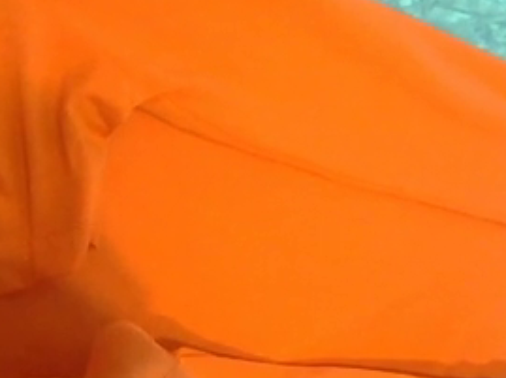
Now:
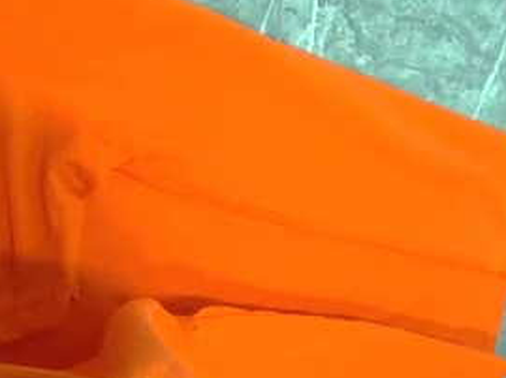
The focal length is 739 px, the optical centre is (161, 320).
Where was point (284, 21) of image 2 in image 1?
out of view
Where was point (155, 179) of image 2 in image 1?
[182, 120]
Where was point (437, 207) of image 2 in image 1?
[485, 164]
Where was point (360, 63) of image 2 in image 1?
[405, 3]
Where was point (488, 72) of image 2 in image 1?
out of view
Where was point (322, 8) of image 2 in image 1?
out of view
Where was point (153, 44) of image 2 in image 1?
out of view
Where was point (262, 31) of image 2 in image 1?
out of view
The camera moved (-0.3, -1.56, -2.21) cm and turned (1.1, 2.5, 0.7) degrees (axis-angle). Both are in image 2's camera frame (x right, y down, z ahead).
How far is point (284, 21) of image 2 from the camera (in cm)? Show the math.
Match in image 1: out of view, so can't triangulate
Depth by eye: about 38.3 cm
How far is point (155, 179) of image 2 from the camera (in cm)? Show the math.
Match in image 1: (182, 120)
Lens distortion: small
Without the rotation = (182, 120) rotated by (-1.1, -2.5, -0.7) degrees = (147, 135)
Parallax in y = 135 - 179 = -44 px
Pixels from centre = 135 - 320 = -185 px
Depth = (focal length * move down - pixels from centre * move ahead) / parallax = (739 * (-1.56) - (-185) * (-2.21)) / (-44) = (-1152.84 - 408.85) / (-44) = -1561.69 / (-44) = 35.5 cm
